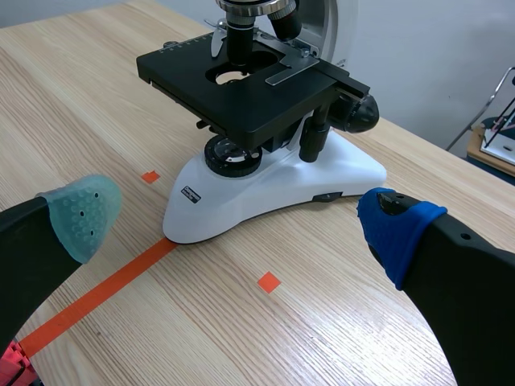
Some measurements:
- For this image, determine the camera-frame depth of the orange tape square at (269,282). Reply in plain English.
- The depth is 348 millimeters.
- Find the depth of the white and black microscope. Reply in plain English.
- The depth is 263 millimeters.
